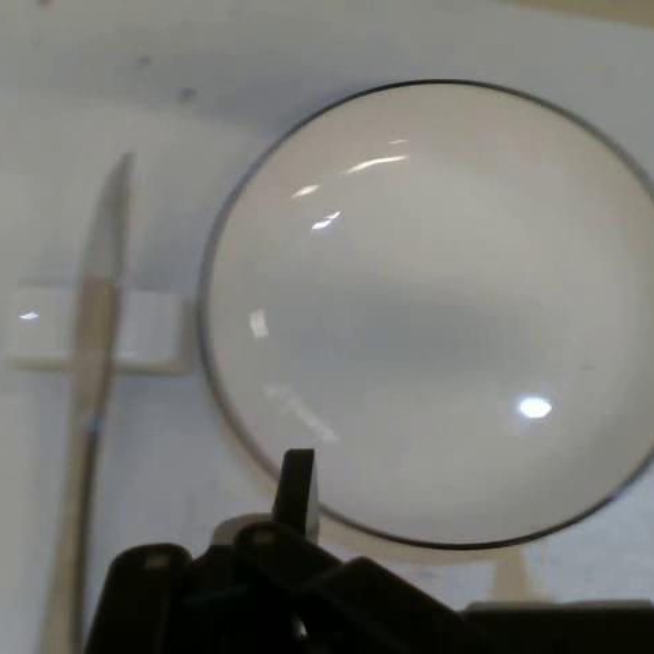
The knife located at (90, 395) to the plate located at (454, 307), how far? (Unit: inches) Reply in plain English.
Roughly 6.1 inches in a straight line.

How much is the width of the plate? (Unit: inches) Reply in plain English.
Looks like 7.5 inches.

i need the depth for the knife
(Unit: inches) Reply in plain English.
Roughly 13.4 inches from the viewpoint.

